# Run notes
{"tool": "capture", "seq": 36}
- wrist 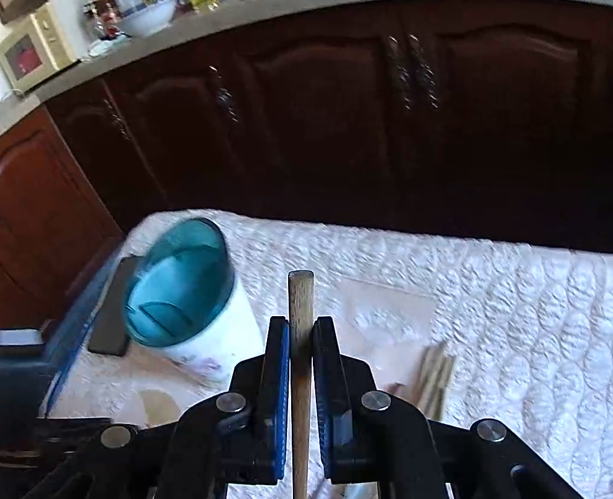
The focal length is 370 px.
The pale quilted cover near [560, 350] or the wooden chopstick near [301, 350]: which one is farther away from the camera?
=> the pale quilted cover
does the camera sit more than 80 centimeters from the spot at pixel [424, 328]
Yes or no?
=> no
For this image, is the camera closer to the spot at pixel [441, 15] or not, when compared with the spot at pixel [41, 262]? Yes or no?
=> yes
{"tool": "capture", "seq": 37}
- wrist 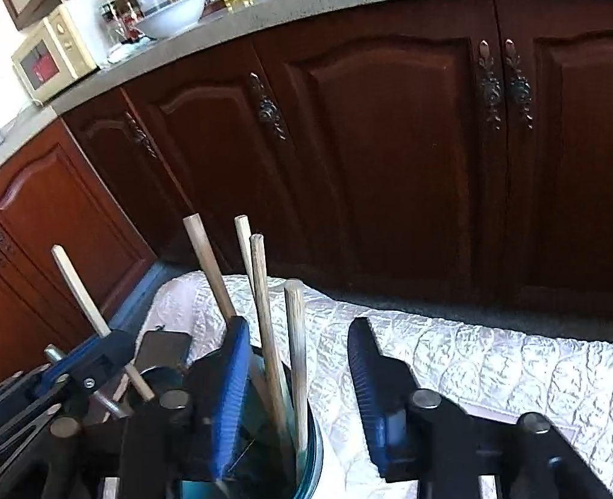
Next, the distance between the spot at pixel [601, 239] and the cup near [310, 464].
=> 67.6 centimeters
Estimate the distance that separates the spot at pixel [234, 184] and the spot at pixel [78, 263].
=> 65.5 centimeters
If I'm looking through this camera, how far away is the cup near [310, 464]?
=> 17.0 centimeters
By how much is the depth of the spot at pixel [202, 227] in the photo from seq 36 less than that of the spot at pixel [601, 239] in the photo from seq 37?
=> 20.3 centimeters
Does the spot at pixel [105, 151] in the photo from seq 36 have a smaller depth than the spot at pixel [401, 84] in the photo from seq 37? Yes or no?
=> no
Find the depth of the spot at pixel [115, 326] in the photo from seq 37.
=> 122.0 centimeters
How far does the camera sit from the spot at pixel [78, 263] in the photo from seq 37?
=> 106.7 centimeters
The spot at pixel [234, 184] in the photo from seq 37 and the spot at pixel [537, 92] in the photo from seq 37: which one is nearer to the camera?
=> the spot at pixel [537, 92] in the photo from seq 37
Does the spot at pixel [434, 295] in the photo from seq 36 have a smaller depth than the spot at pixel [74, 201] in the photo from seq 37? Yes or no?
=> yes
